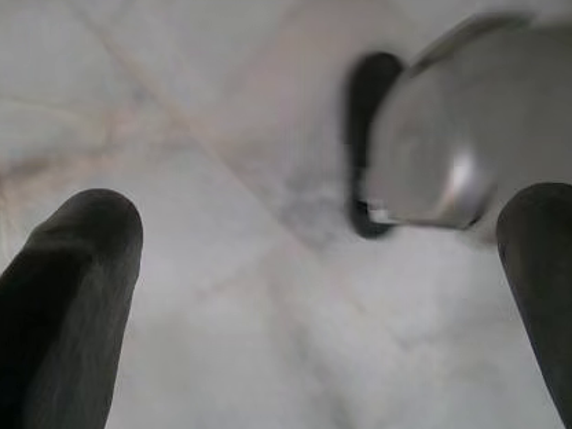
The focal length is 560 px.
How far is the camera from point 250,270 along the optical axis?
631mm

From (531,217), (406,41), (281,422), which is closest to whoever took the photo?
(531,217)

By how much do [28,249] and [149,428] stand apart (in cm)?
67.5

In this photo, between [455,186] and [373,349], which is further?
[373,349]

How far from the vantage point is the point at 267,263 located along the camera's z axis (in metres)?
0.628

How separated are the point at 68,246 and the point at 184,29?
54.4 centimetres

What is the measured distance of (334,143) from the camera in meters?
0.591

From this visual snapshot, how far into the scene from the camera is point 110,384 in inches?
3.41

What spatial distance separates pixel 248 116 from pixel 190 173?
0.295ft

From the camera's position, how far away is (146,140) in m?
0.601

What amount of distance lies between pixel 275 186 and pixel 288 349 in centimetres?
19.5

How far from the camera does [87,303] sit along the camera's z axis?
0.072m

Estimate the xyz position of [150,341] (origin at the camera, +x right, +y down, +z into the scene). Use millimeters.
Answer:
(-160, 149, 659)

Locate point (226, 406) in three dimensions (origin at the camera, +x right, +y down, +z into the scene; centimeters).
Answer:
(-7.2, 22.9, 67.5)

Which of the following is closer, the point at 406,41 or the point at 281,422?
the point at 406,41

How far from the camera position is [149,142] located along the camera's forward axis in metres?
0.602

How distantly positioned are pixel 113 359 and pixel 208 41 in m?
0.535

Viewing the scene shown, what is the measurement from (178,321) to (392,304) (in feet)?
0.812

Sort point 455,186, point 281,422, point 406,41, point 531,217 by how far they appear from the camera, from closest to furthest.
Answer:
1. point 531,217
2. point 455,186
3. point 406,41
4. point 281,422

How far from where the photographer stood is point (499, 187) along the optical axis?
0.197 metres

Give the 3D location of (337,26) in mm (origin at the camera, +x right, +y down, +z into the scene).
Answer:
(53, -196, 569)

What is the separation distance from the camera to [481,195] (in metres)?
0.208
